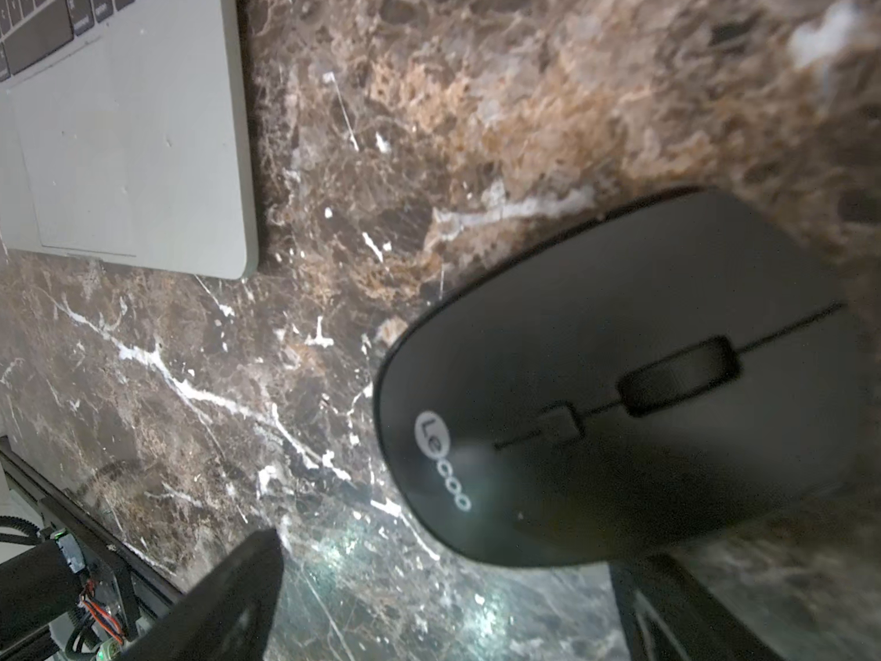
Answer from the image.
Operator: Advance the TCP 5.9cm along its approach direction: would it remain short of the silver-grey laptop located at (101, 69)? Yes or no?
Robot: yes
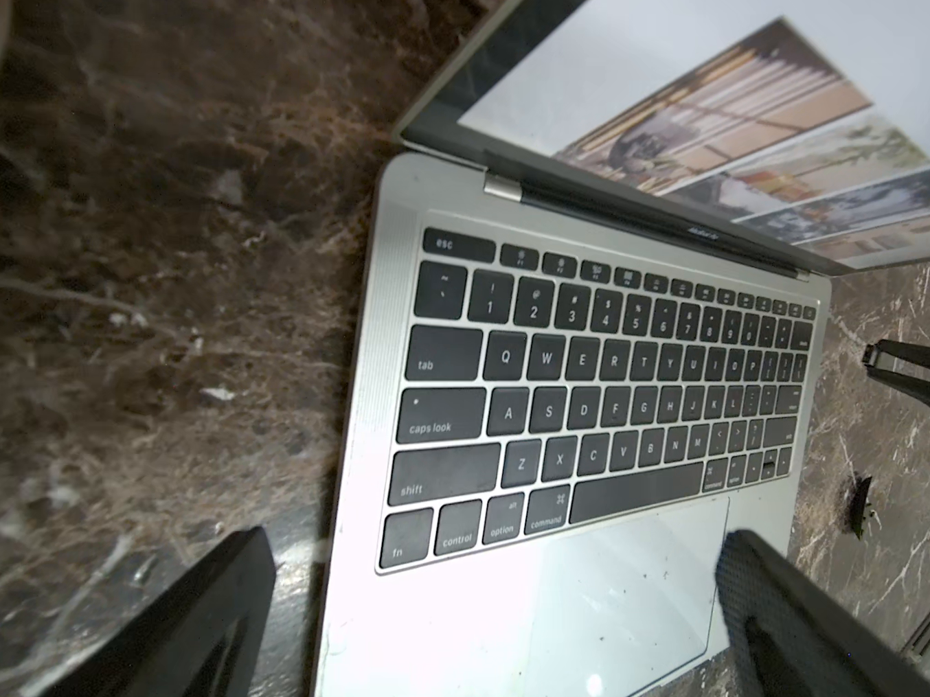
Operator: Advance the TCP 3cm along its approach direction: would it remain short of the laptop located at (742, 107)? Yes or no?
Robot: yes
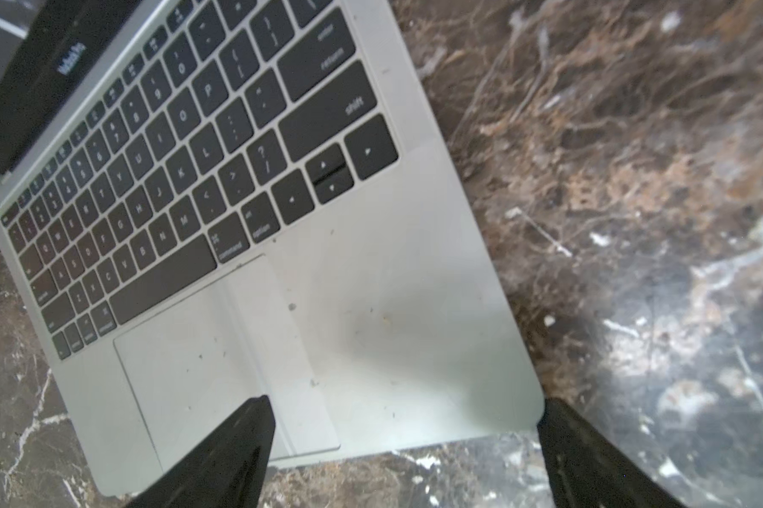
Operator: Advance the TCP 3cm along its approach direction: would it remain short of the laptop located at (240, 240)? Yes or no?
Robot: yes
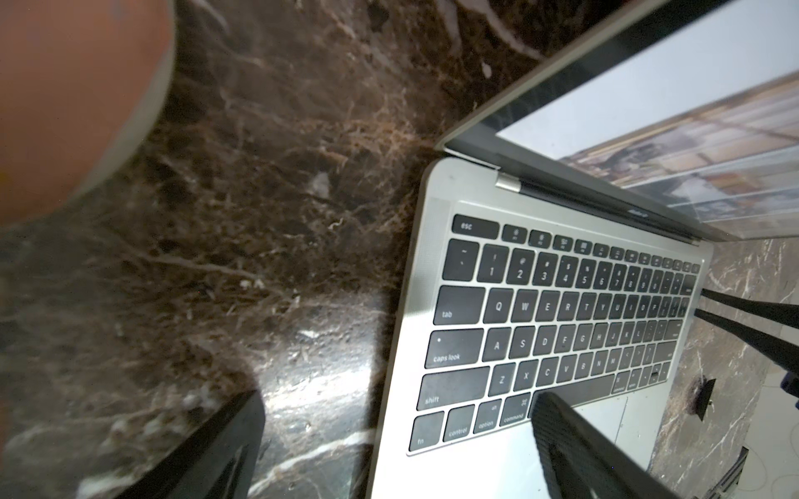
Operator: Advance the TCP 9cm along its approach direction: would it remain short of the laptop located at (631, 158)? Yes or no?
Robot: no
